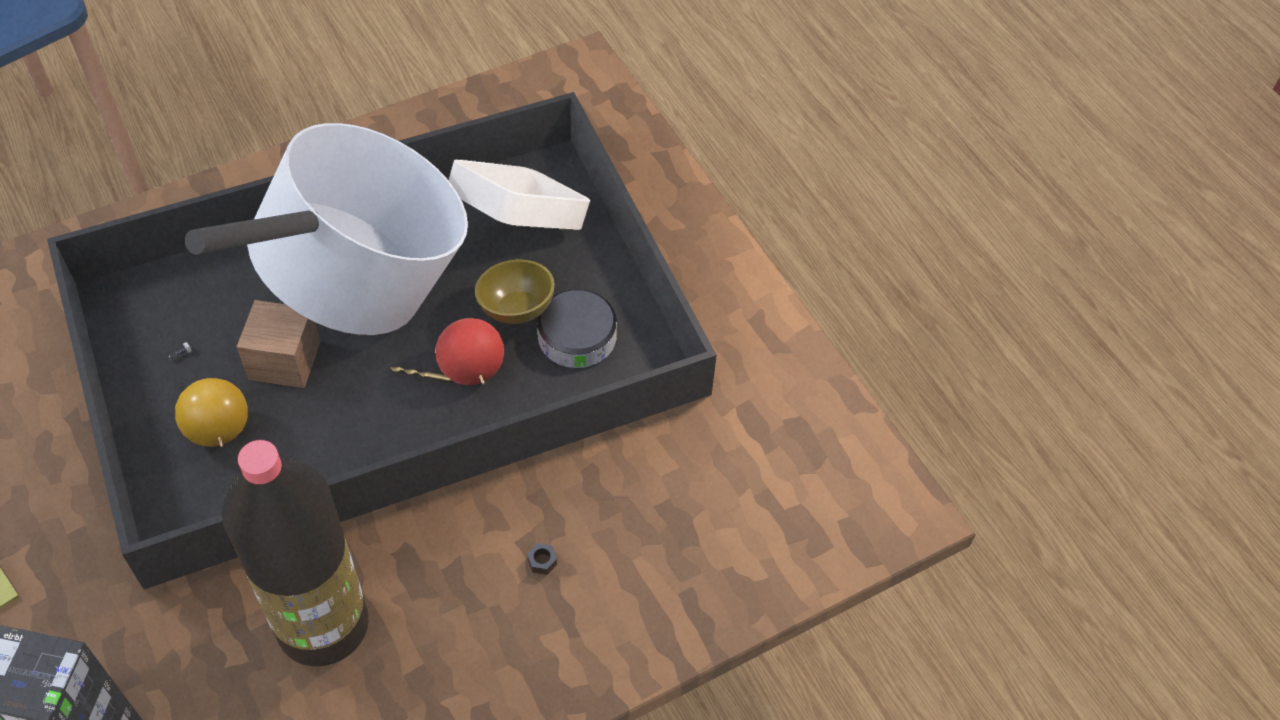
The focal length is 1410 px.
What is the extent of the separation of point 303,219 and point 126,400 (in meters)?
0.304

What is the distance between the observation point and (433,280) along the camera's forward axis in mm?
1462

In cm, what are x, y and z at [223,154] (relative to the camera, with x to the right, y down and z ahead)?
(-74.7, -36.9, 252.7)

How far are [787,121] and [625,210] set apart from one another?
1.124 meters

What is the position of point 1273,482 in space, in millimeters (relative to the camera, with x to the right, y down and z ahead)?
(991, 192, 2203)

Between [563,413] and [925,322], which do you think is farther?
[925,322]

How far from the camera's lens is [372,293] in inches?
55.65

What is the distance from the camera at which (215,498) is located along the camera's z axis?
140.6 cm

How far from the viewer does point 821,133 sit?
2.596m

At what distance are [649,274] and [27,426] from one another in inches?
26.35

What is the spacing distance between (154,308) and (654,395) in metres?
0.559

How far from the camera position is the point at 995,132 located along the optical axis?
261.0 cm

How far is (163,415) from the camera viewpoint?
1.459 m

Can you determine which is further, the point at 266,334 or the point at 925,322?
the point at 925,322

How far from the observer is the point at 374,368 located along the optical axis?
1.499 metres

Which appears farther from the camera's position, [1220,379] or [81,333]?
[1220,379]

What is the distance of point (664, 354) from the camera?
59.83 inches
